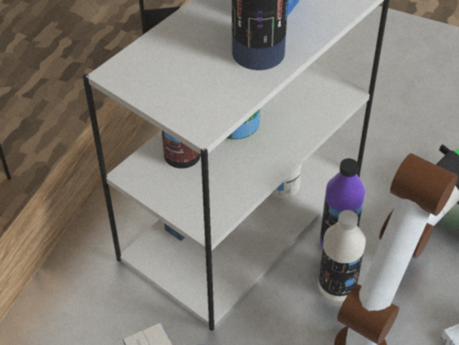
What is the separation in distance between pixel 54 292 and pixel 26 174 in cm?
131.6

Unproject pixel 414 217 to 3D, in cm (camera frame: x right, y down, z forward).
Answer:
(25.9, 6.3, 118.5)

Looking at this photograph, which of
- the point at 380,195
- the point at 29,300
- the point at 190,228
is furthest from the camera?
the point at 380,195

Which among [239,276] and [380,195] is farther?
[380,195]

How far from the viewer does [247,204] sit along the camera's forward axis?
4.269ft

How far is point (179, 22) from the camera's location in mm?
1252

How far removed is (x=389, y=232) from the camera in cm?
121.1

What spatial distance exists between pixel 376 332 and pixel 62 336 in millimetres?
525

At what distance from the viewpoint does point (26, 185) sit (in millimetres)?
2686

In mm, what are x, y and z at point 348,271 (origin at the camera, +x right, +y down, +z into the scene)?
(196, 162, 1385)

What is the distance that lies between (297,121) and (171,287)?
1.170ft

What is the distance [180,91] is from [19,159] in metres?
1.720

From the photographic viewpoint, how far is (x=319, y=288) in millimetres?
1466

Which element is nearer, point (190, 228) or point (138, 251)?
point (190, 228)

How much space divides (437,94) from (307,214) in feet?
1.450

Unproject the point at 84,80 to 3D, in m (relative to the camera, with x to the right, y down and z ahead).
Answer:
(-0.203, -0.129, 1.177)

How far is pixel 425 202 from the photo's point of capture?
1.162 metres

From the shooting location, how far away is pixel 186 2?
1779 millimetres

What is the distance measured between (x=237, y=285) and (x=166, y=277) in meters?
0.126

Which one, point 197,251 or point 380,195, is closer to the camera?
point 197,251

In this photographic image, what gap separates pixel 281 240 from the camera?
1522mm

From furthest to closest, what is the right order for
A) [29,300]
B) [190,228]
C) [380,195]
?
[380,195] → [29,300] → [190,228]

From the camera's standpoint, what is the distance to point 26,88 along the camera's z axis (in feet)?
9.773
